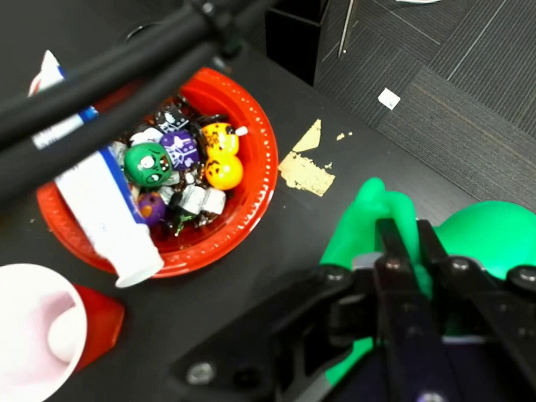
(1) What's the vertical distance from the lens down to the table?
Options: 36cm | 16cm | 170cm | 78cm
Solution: 36cm
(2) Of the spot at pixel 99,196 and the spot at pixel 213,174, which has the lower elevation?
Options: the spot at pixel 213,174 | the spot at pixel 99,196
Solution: the spot at pixel 213,174
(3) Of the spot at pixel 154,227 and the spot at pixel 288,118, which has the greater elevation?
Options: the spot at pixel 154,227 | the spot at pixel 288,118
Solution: the spot at pixel 154,227
